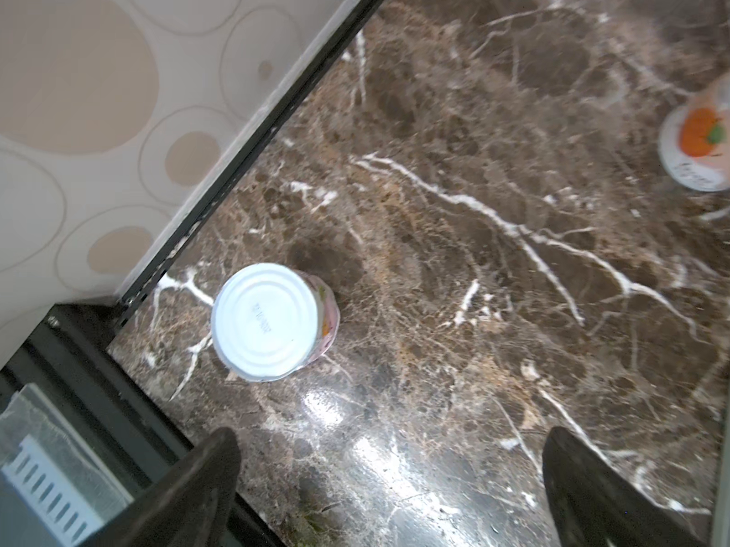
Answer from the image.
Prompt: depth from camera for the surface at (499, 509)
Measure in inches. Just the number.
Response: 9.2

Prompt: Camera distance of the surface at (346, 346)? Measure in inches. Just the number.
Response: 10.5

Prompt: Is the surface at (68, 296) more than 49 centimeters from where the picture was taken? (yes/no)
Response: no

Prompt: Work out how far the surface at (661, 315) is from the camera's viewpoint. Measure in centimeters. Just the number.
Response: 22.7

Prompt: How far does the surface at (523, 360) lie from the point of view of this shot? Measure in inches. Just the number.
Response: 9.5

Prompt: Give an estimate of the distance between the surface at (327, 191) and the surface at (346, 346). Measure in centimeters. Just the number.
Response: 13.0

